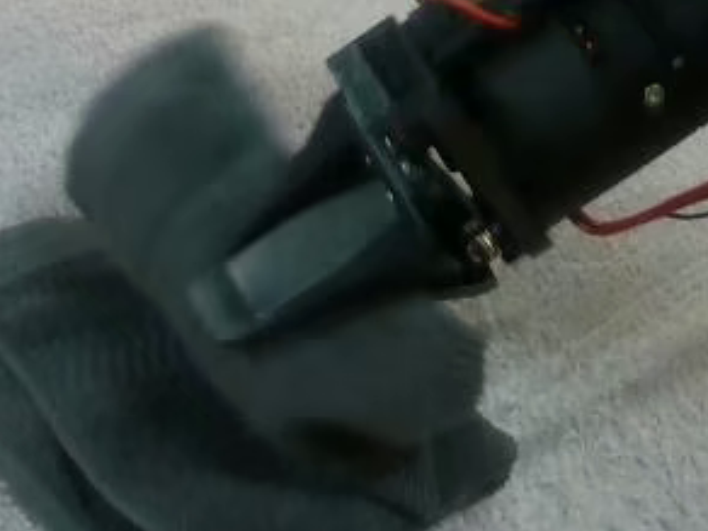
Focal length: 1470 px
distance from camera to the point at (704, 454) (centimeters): 51
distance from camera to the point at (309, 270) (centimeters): 35
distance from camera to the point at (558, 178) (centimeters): 33
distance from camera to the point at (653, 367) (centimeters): 53
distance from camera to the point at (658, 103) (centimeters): 32
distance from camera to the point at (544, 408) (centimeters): 50
